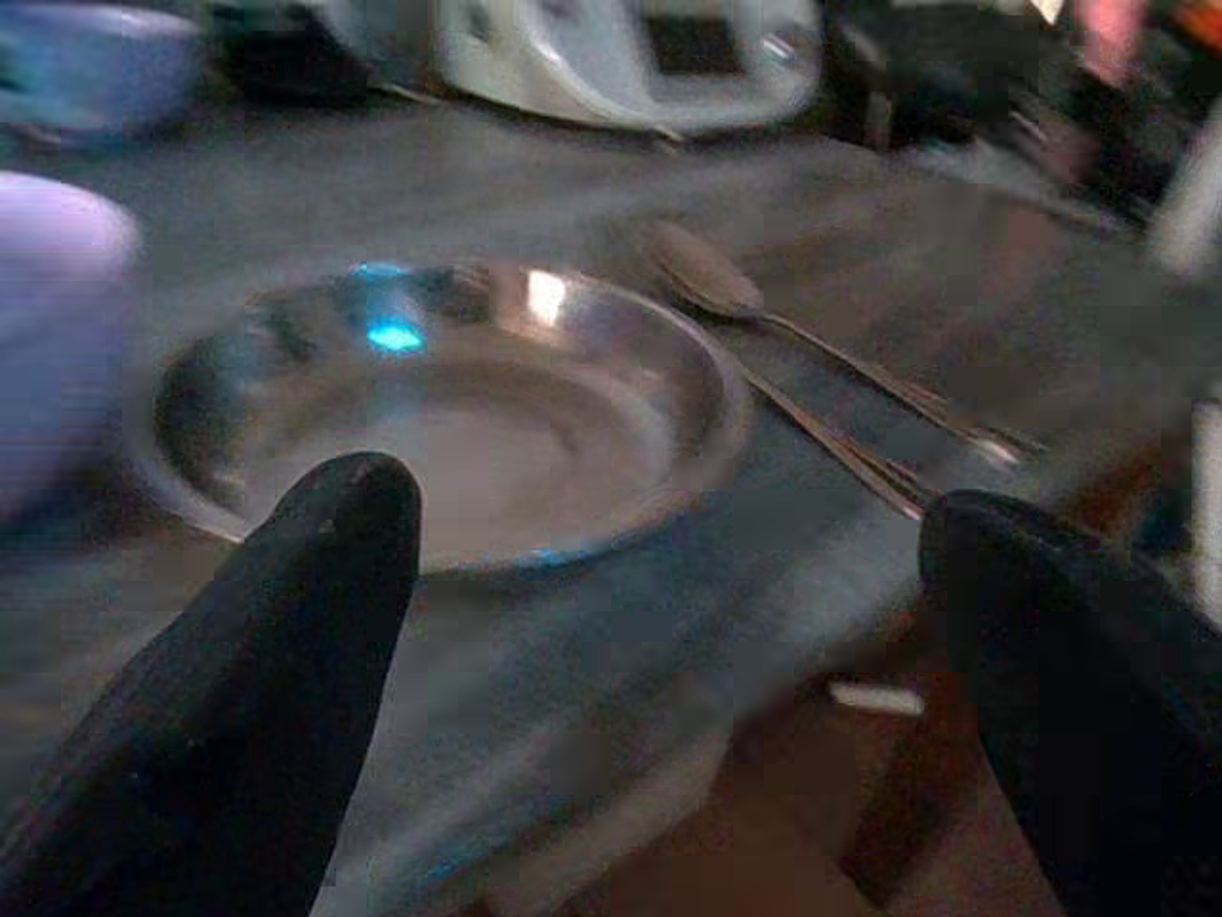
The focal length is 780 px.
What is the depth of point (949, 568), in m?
0.093
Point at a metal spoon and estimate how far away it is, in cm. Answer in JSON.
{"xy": [701, 276], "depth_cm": 35.0}
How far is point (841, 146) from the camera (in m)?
0.606
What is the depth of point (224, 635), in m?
0.064
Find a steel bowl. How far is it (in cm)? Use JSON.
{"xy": [562, 411], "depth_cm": 24.3}
